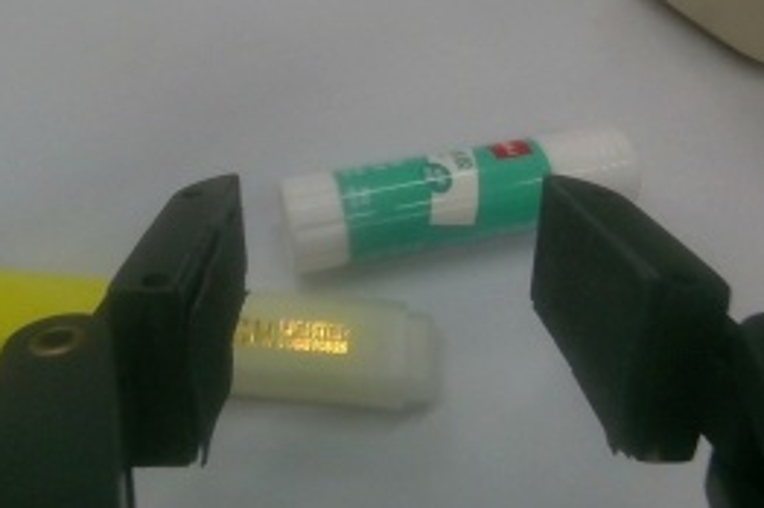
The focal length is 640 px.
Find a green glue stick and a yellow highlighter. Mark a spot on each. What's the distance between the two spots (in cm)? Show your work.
Green glue stick: pixel (374, 211), depth ≈ 16.1 cm
Yellow highlighter: pixel (336, 351), depth ≈ 15.0 cm
Gap in the image plane ≈ 3.4 cm
Depth gap = 16.1 − 15.0 = 1.1 cm
Straight-line distance = √(gap in the image plane² + depth gap²) = √(3.4² + 1.1²) = 3.6 cm
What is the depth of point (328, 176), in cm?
16.5
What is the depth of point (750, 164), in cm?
20.2
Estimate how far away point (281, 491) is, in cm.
14.6
